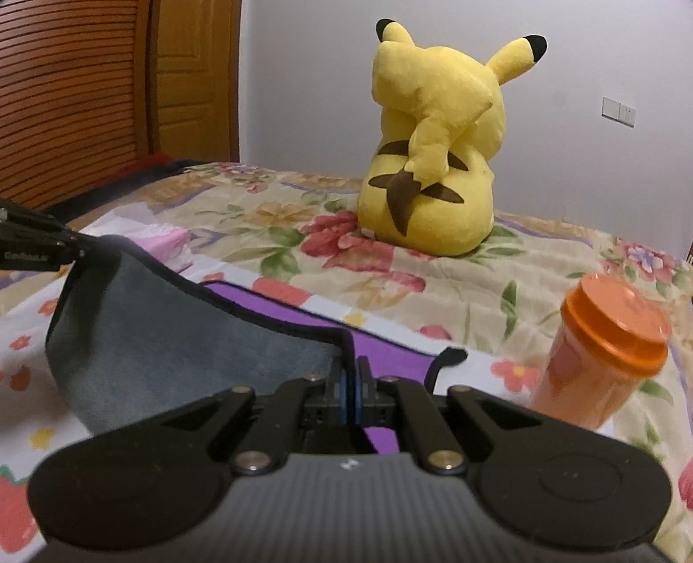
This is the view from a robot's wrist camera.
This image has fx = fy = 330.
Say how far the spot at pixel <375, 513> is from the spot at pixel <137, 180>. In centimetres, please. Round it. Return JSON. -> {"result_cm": 92}
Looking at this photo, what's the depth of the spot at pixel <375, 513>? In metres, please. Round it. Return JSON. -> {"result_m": 0.04}
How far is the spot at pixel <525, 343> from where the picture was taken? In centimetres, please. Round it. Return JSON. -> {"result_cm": 34}
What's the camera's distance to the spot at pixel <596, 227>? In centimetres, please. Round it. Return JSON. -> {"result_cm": 117}
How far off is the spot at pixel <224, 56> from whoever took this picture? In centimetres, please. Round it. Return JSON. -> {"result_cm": 142}
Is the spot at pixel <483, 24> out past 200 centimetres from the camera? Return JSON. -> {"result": false}
